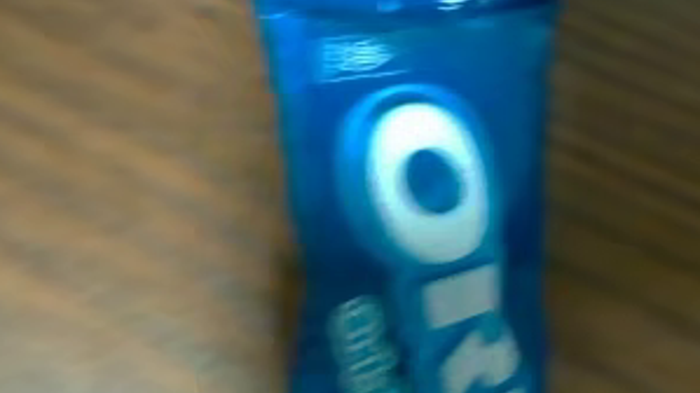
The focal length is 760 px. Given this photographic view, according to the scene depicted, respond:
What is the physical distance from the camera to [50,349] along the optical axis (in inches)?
6.23

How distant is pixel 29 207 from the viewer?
0.16 metres

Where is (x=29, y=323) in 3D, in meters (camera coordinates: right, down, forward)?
(-0.068, 0.027, 0.159)

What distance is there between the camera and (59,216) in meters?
0.16

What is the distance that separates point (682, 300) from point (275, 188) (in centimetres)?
9.2

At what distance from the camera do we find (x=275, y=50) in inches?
6.24

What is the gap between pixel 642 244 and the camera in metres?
0.17

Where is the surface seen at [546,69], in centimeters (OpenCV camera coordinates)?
(4.4, -2.9, 17.3)

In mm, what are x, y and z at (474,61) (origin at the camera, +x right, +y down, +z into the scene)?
(25, -27, 153)

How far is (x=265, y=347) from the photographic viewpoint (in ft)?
0.53

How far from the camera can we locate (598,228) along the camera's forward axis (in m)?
0.17

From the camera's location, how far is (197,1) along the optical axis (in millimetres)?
174

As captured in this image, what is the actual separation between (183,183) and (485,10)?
0.242ft

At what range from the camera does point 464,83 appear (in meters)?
0.15

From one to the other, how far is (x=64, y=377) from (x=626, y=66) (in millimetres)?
142

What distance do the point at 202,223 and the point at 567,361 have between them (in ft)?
0.28

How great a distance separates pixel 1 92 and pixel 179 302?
2.45 inches
